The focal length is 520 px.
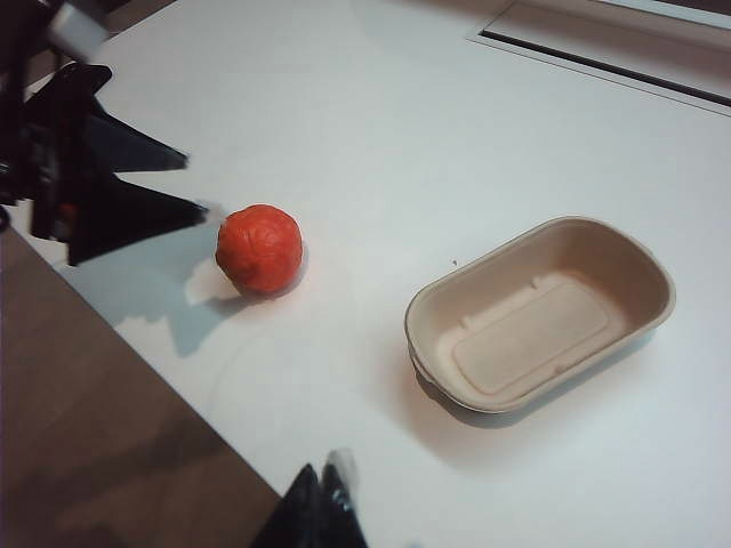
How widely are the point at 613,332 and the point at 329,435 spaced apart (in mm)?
229

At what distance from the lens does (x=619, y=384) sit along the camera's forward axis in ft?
1.239

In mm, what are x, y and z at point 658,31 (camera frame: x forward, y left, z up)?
(626, -345, 290)

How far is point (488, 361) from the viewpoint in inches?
15.77

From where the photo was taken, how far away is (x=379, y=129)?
59.4 centimetres

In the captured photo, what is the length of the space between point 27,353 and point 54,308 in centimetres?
14.3

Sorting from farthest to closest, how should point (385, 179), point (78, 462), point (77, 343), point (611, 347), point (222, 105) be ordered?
point (77, 343)
point (78, 462)
point (222, 105)
point (385, 179)
point (611, 347)

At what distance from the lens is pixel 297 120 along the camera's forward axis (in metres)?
0.628

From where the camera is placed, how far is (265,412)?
0.404m

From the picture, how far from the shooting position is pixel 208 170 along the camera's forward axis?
595mm

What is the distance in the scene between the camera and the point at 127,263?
0.524m

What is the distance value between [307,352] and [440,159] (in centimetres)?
25.4

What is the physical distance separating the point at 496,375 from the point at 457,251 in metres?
0.125

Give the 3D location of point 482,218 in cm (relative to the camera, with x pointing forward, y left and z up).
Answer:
(49.1, -10.4, 5.1)

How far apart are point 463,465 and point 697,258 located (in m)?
0.261

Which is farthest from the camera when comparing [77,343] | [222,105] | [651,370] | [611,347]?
[77,343]

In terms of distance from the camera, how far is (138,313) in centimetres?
48.4

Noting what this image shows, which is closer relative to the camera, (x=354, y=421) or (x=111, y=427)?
(x=354, y=421)

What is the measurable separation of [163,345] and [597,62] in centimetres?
56.4

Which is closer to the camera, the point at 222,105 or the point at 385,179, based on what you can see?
the point at 385,179

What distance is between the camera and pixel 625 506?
13.00 inches

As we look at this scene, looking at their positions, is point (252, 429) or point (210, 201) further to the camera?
point (210, 201)

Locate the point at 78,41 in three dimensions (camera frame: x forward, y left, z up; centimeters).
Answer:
(26.5, 14.9, 11.7)
